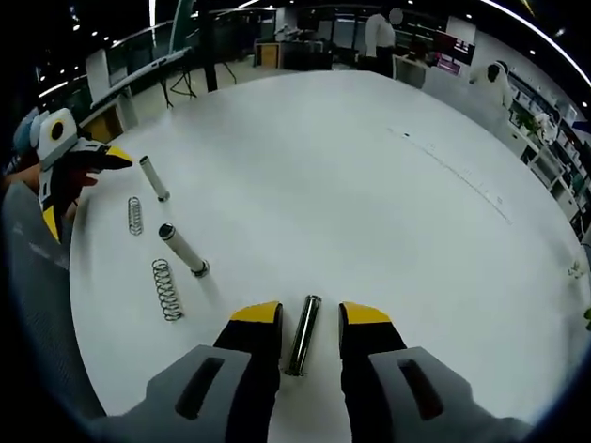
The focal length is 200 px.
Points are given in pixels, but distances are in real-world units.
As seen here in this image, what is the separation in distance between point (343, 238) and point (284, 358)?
0.11 metres

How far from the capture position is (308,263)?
6.06 inches

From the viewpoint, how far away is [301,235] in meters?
0.17

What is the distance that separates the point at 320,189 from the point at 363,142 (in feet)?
0.44

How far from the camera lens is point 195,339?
113 millimetres

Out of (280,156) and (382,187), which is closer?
(382,187)

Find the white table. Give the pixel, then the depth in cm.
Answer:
(372, 184), 21.3 cm

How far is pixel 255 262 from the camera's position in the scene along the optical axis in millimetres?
154

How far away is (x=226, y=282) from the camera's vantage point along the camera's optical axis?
0.14m

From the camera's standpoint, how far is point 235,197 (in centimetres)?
19.8

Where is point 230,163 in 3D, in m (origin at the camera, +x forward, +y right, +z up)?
(0.234, -0.082, 0.072)

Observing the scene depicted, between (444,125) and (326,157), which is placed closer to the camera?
(326,157)

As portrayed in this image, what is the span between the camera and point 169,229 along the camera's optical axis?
0.348 ft

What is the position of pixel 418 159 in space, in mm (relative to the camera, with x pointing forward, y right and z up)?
(255, 190, 97)

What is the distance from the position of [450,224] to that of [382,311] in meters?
0.14

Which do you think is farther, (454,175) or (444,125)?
(444,125)

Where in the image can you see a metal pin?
(303, 335)

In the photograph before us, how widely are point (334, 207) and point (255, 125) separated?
0.22 metres

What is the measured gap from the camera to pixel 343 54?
3.29 m
